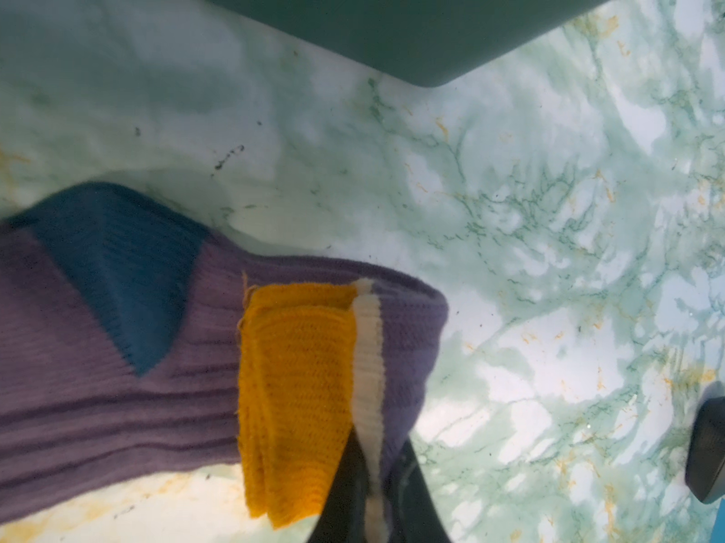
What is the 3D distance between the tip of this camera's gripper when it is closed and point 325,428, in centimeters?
1.4

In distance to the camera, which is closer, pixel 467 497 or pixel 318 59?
pixel 318 59

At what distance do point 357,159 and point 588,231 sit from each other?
0.153 meters

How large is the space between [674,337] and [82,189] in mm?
375

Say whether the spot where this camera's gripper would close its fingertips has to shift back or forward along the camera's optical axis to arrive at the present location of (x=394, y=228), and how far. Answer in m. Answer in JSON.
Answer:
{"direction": "forward", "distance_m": 0.037}

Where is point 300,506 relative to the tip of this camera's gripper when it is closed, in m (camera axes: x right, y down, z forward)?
(-0.023, 0.027, 0.010)

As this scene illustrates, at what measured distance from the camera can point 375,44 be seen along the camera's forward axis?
99mm

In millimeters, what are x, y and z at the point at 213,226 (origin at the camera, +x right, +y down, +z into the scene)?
(-51, -15, 107)

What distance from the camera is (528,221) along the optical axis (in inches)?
6.36

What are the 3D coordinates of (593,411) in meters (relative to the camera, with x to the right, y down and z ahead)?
(0.161, 0.092, 0.208)

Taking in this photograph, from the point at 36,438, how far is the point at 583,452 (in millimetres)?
283

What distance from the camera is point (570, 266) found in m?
0.179

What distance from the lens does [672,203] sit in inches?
8.43

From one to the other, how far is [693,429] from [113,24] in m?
0.471

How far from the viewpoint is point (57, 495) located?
97mm

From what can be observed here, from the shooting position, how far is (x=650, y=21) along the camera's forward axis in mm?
180

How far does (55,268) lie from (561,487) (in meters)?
0.285

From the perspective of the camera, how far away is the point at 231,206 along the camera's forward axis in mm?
108

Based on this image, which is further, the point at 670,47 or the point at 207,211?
the point at 670,47

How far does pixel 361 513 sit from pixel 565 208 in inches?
7.06

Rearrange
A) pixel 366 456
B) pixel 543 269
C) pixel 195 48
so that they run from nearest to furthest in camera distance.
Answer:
1. pixel 366 456
2. pixel 195 48
3. pixel 543 269

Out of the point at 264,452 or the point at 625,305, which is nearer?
the point at 264,452

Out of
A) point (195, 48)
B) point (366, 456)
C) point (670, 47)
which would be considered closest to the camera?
point (366, 456)

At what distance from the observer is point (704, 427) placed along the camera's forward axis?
0.267 meters

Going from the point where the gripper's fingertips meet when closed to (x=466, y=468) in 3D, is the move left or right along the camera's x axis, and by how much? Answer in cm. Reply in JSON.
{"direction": "right", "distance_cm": 5.5}

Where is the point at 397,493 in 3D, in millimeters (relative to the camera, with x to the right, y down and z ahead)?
(8, 45, 67)

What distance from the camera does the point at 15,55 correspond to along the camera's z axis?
84 mm
